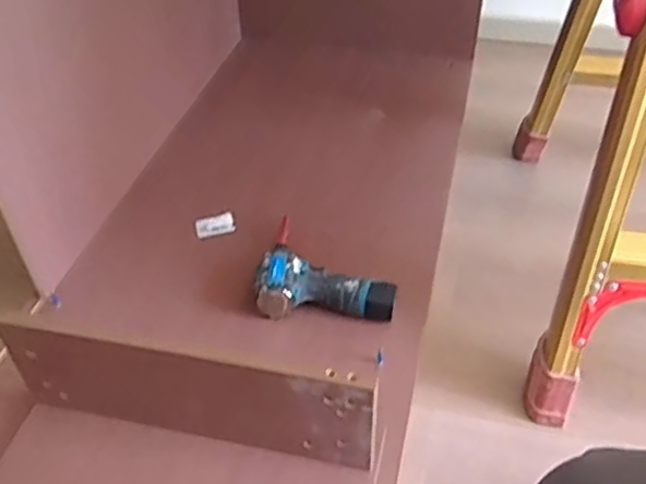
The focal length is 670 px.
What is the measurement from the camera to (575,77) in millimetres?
1192

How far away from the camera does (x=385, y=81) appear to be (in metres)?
1.411

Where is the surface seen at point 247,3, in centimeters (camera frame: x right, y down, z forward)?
(-20.6, -64.7, 180.1)

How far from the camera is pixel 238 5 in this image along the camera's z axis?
1794 mm

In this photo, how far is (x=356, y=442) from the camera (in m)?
0.732

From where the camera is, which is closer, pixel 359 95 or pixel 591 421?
pixel 591 421

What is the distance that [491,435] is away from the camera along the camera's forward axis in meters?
0.910

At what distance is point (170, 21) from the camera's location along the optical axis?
1.743 meters

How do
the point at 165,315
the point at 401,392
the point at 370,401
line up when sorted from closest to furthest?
the point at 370,401 < the point at 401,392 < the point at 165,315

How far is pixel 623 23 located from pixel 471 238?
1.533ft

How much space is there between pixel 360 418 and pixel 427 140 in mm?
860

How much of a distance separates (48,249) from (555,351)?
0.765 meters

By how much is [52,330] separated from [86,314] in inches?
11.02

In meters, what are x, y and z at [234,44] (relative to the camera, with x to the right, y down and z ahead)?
(-0.247, -0.550, 1.846)

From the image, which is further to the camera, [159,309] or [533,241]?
[533,241]

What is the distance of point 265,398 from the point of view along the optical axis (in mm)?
712

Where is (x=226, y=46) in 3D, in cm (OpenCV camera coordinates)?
(-26.8, -54.3, 184.1)

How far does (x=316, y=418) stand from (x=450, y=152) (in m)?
0.857

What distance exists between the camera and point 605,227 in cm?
79.2

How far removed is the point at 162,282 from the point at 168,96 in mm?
923

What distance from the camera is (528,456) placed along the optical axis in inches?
34.45

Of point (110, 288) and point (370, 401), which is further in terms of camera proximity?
point (110, 288)

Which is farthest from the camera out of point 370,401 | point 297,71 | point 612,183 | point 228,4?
point 228,4
